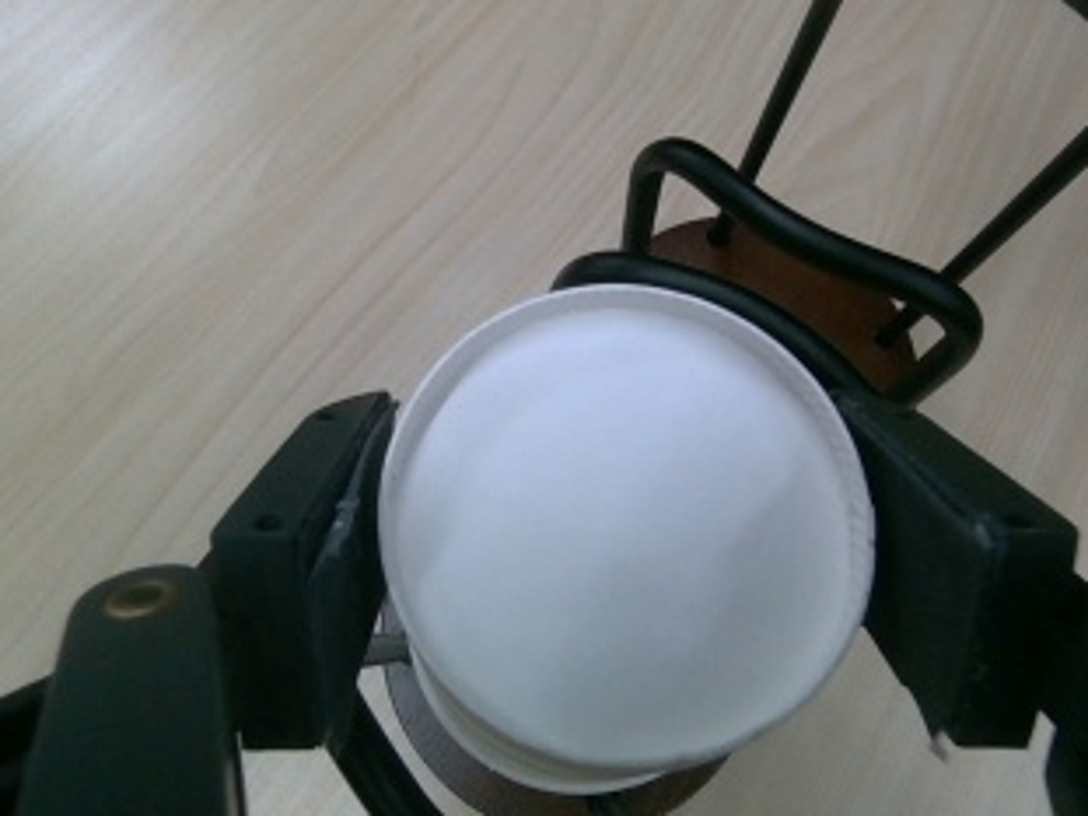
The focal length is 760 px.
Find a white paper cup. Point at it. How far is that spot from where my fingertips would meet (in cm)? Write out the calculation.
Where the fingertips would meet: at (600, 446), depth ≈ 11.4 cm
White paper cup: at (631, 523), depth ≈ 7.3 cm
Forward = object depth - fingertip depth = 7.3 - 11.4 = -4.1 cm
Right of the fingertips ≈ 0.0 cm
Down from the fingertips ≈ 0.5 cm
Total distance = sqrt(forward^2 + right^2 + down^2) = sqrt((-4.1)^2 + 0.0^2 + 0.5^2) = 4.1 cm
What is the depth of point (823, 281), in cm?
25.5
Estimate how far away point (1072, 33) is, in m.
0.313
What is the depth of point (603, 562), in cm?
7.2
